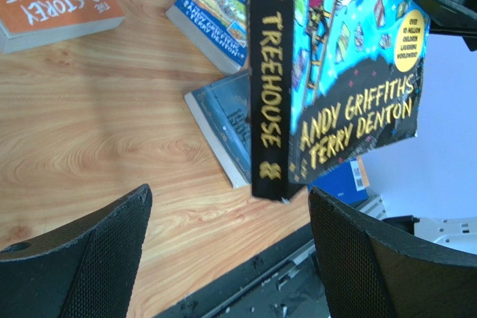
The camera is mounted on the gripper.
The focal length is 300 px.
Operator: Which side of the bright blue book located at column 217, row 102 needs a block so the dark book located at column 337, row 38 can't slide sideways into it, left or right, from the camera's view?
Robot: right
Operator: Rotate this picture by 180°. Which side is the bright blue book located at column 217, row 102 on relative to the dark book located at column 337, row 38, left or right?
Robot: right
